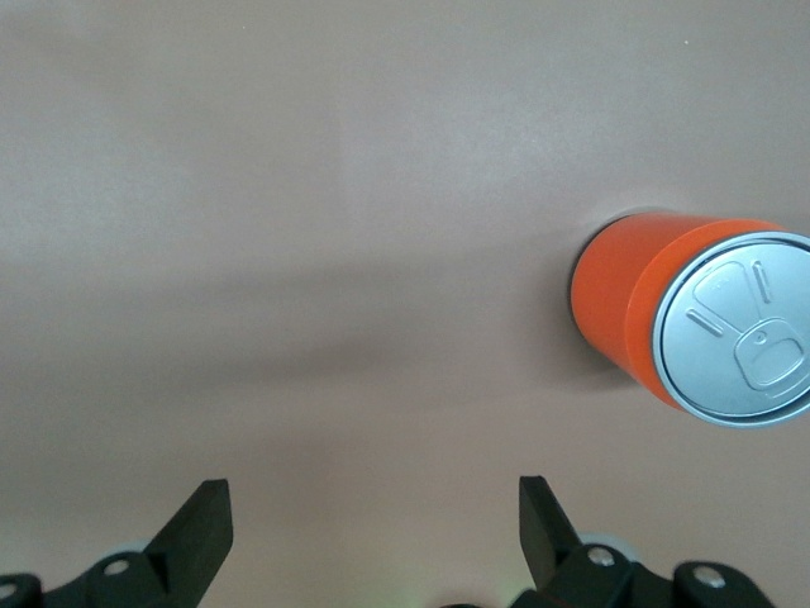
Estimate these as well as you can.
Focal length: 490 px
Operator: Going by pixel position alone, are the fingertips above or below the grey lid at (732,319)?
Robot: In the picture, the fingertips are below the grey lid at (732,319).
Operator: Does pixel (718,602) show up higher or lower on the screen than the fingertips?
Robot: Pixel (718,602) is lower in the photo.
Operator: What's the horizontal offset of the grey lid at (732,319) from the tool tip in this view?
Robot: Close to 27.6 cm right.
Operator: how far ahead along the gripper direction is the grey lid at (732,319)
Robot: Approximately 23.2 cm.
